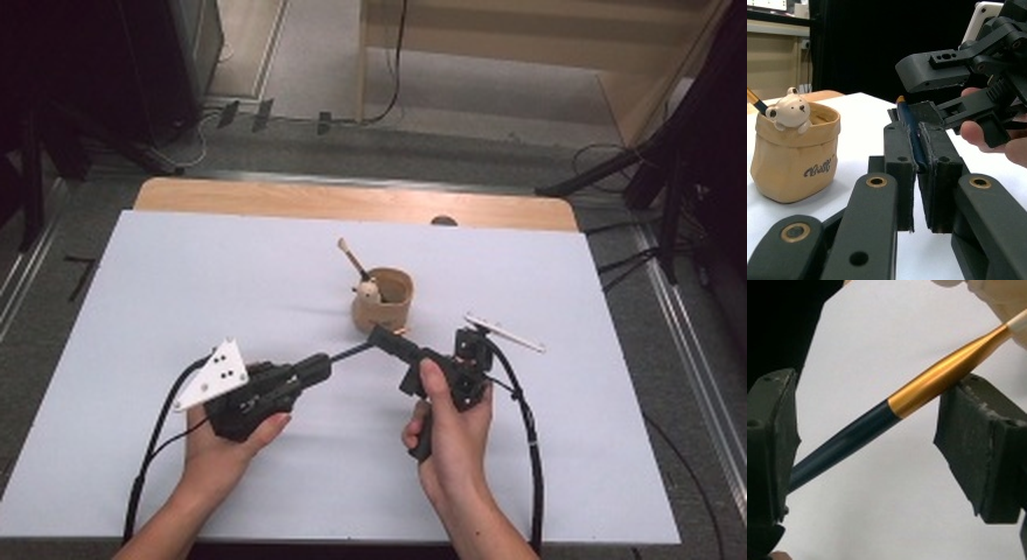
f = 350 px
Input: dist the paintbrush @ (927, 382) to the surface at (942, 390)? A rough figure will do.
Output: 4 millimeters
Input: dist the surface at (1008, 482) to the surface at (931, 465)? A rough figure will do.
Output: 171 millimeters
Input: dist the surface at (966, 525) to the surface at (958, 430)? A rough figure will do.
Output: 133 millimeters
